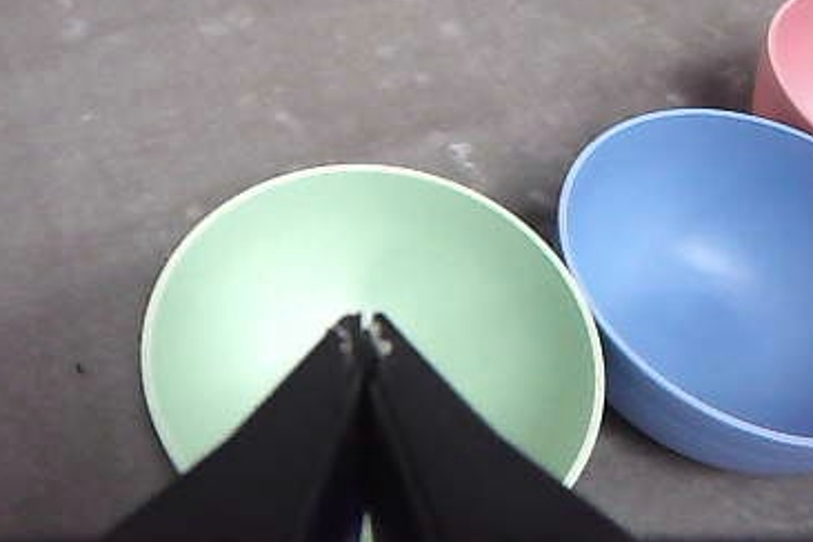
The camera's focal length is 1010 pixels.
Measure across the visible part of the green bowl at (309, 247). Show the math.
True size ≈ 14.7 cm
Opposite edges: (148, 313), (594, 328)
Size in pixels = √((594 - 148)² + (328 - 313)²) = 446 px
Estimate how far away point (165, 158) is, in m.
0.466
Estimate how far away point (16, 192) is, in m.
0.443
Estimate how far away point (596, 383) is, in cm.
32.1
